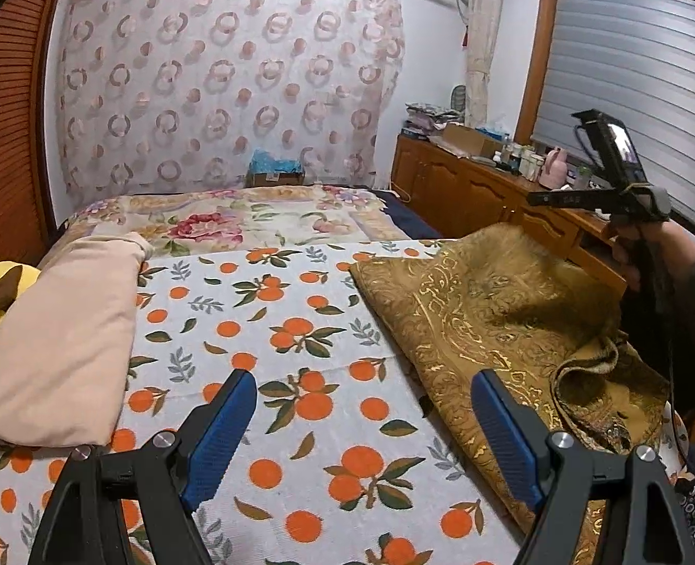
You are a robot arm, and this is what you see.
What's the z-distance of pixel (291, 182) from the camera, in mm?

1843 mm.

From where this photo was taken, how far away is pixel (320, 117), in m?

About 1.905 m from the camera.

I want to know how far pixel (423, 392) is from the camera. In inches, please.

Its depth is about 9.3 in.

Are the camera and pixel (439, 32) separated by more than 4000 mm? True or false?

false

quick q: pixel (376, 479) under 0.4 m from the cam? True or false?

true

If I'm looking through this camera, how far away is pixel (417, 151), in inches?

Roughly 80.5 in from the viewpoint.

